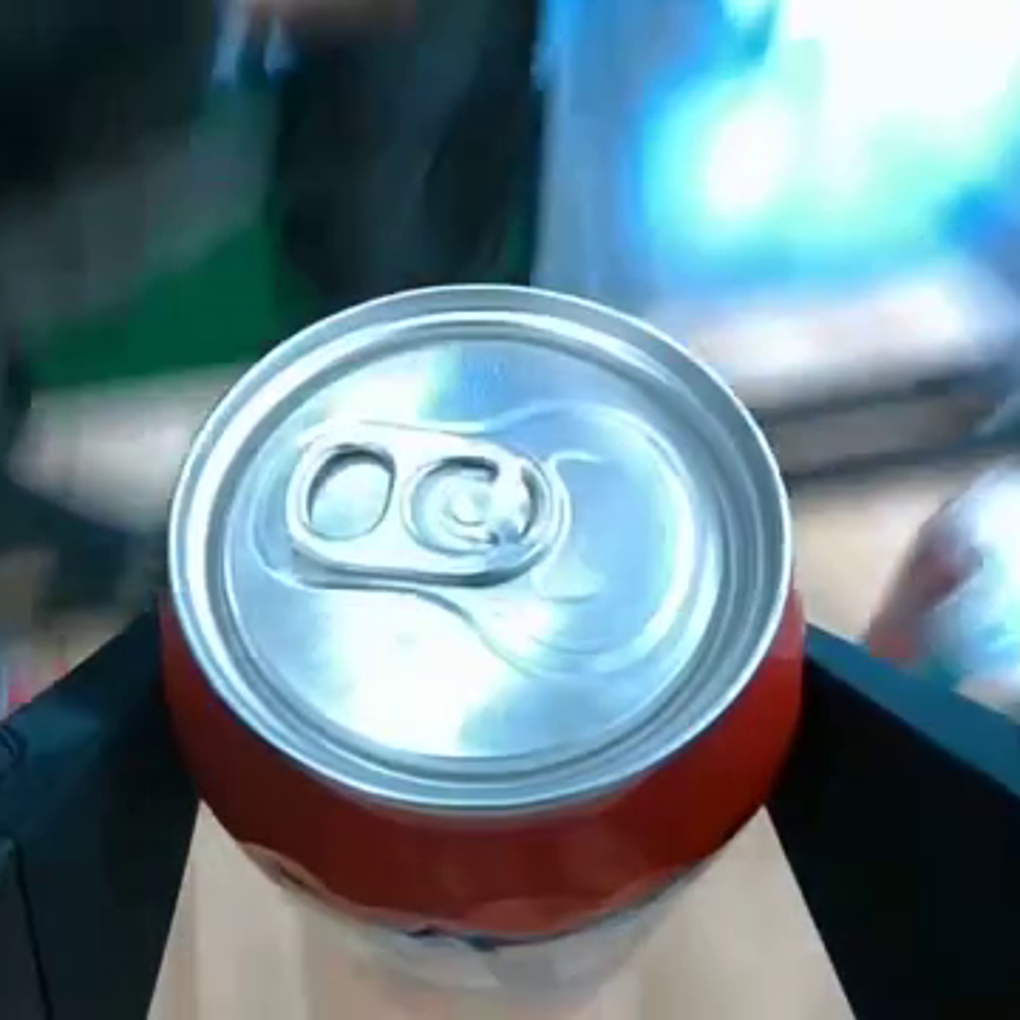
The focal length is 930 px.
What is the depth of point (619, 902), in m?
0.079
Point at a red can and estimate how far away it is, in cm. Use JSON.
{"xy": [483, 613], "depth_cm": 7.9}
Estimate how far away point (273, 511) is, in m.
0.085
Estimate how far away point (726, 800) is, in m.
0.080
